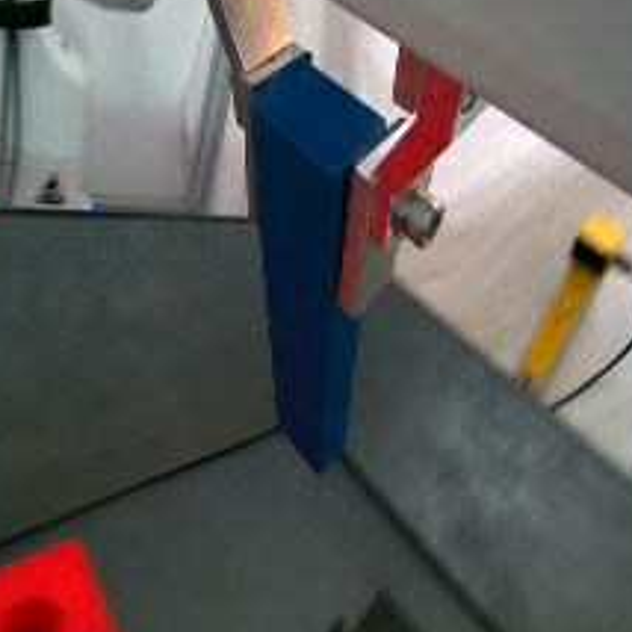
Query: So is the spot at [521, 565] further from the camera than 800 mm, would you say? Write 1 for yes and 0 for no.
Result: 0
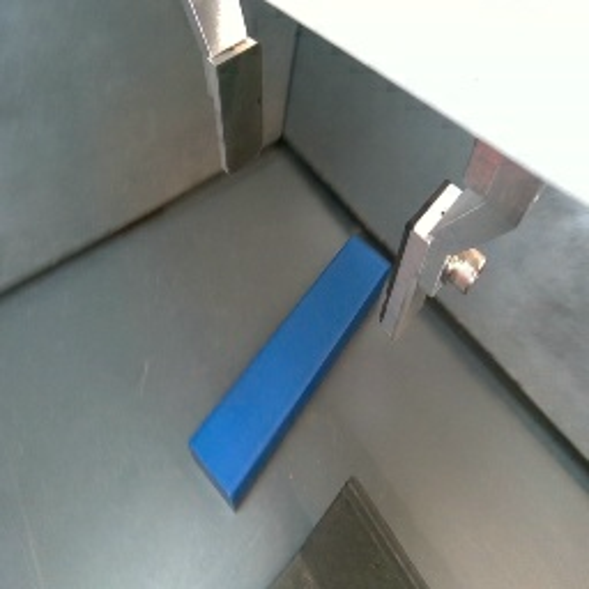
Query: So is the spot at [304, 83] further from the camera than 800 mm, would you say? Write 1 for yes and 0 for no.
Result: 0
